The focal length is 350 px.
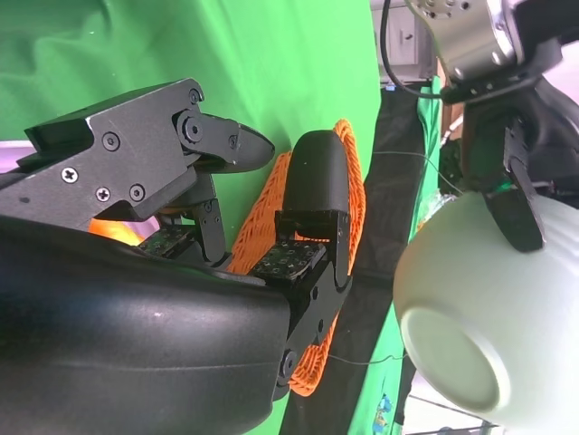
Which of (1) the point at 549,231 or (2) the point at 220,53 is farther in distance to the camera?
(2) the point at 220,53

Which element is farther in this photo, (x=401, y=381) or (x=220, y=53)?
(x=401, y=381)

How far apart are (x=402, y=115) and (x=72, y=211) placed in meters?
1.25

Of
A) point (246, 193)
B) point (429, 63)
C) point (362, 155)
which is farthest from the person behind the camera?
point (429, 63)

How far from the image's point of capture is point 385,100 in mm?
1260

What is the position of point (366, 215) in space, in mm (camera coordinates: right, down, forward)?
(217, -4, 1048)

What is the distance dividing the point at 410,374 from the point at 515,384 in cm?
112.3

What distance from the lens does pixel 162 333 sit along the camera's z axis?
2.73 inches

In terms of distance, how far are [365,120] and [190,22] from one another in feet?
1.78

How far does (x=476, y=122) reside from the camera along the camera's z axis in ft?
0.88

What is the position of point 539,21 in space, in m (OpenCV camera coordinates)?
(0.153, -0.121, 0.216)

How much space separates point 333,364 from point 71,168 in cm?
86.3

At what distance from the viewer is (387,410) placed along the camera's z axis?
36.97 inches

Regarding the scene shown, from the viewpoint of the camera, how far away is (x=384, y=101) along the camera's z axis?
4.125ft

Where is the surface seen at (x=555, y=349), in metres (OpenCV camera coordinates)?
(0.154, 0.078, 0.204)

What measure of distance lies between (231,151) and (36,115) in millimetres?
135

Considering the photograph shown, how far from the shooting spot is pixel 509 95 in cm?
24.2

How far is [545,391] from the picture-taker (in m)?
0.21

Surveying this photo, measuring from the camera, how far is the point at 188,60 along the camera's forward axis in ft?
0.96

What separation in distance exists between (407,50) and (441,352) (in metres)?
2.10

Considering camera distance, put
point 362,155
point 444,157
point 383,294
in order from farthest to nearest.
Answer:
point 444,157 → point 383,294 → point 362,155

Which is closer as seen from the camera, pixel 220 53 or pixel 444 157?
pixel 220 53

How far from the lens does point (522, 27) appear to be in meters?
0.22
